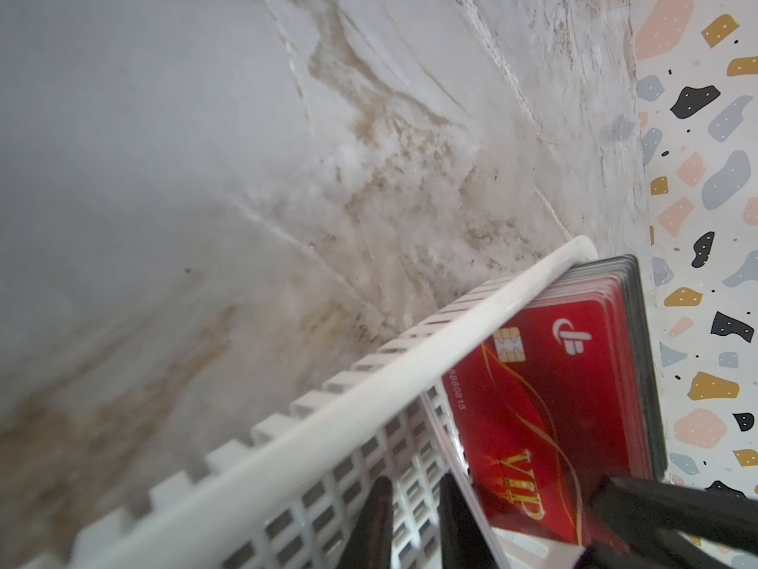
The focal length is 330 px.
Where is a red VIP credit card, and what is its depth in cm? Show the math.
Pixel: (544, 395)
Edge pixels: (459, 435), (640, 404)
Apparent span = sqrt((640 - 459)^2 + (435 - 404)^2) = 184 px
Physical span: about 5.8 cm
Depth = focal length * physical span / apparent span = 330 * 5.8 / 184 = 10.4 cm
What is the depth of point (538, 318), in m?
0.09
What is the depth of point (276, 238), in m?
0.08
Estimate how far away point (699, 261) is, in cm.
42.9
